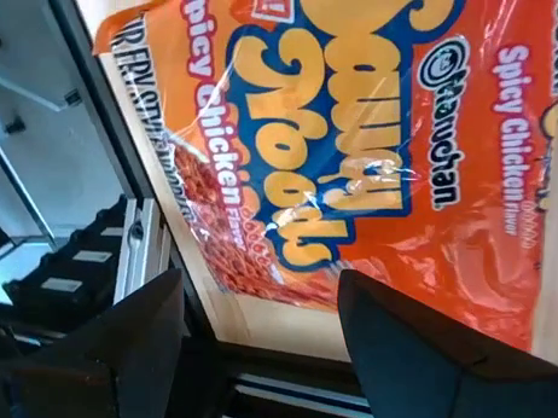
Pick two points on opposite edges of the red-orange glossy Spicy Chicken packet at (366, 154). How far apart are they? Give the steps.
Real size ≈ 11.2 cm
Edge pixels: (142, 129), (547, 175)
Size in the image = √((547 - 142)² + (175 - 129)²) = 408 px
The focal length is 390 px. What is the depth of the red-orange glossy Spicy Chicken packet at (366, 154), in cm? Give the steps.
Depth = focal length · real size / size in the image = 390 · 11.2 / 408 = 10.7 cm
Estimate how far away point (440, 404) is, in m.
0.06
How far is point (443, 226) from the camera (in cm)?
10.5
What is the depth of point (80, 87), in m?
0.19
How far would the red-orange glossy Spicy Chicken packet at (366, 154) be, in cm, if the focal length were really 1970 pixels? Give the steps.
Depth = focal length · real size / size in the image = 1970 · 11.2 / 408 = 54.1 cm
